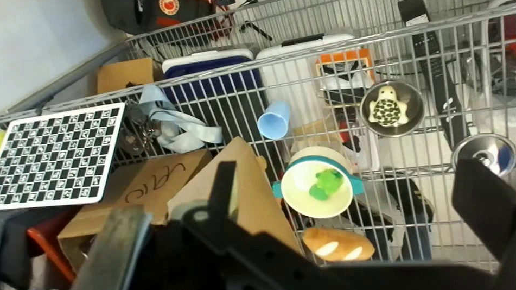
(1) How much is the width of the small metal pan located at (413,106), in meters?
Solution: 0.093 m
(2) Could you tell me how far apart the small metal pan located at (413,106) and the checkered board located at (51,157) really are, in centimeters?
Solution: 67.8 cm
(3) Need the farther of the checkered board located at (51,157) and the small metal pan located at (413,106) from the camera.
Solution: the checkered board
